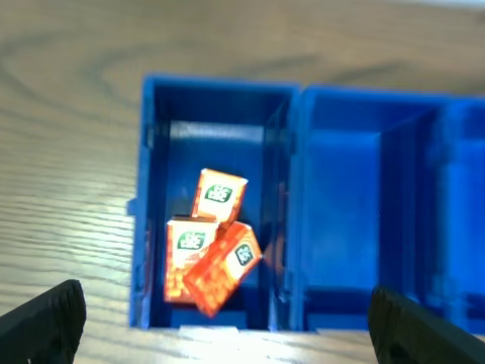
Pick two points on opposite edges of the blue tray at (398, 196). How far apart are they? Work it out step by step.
Physical size ≈ 17.5 cm
Edges: (337, 327), (344, 89)
Size in the image = √((344 − 337)² + (327 − 89)²) = 238 px
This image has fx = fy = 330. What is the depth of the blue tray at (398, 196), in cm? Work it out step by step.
Depth = focal length × physical size ÷ size in the image = 330 × 17.5 ÷ 238 = 24.3 cm
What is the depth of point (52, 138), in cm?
27.9
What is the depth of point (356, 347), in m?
0.278
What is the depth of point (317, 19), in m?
0.301
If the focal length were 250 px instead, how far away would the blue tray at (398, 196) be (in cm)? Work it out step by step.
Depth = focal length × physical size ÷ size in the image = 250 × 17.5 ÷ 238 = 18.4 cm
